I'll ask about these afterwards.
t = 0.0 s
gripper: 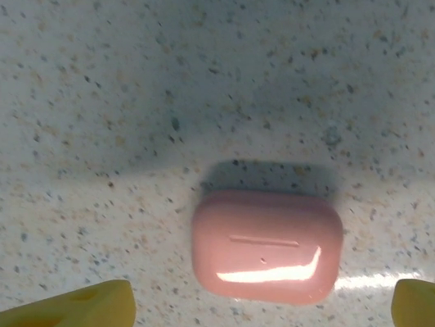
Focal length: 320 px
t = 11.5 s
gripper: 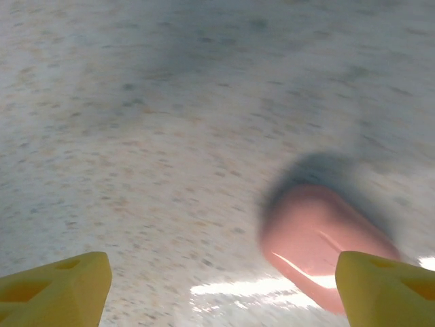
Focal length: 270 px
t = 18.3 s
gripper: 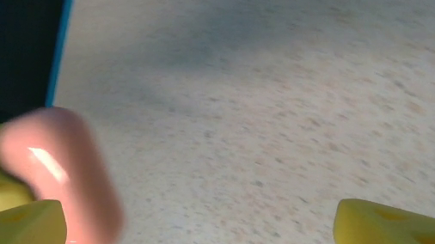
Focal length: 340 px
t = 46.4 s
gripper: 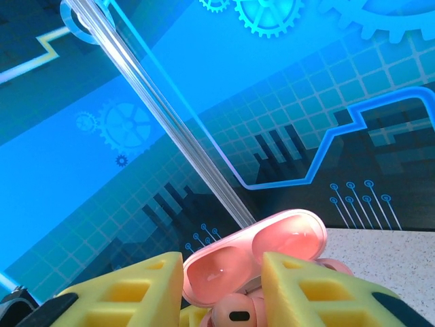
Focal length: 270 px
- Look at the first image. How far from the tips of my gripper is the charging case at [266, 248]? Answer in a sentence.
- The distance separating the charging case at [266, 248] from the fingertips is 3.1 centimeters.
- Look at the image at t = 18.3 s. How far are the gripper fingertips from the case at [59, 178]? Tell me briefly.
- Distance from the fingertips to the case at [59, 178]: 5.3 centimeters.
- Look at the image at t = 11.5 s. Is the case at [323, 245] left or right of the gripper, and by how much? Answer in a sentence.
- In the left-right direction, the case at [323, 245] is displaced from the claw by 4.3 centimeters to the right.
